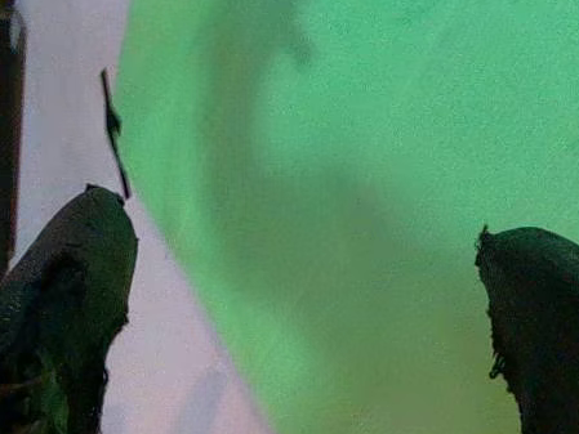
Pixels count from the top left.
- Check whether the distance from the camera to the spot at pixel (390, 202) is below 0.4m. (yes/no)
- yes
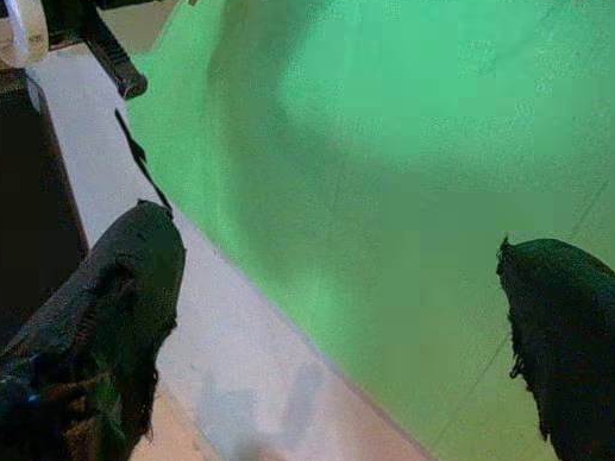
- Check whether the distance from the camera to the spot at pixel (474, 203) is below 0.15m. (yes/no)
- no
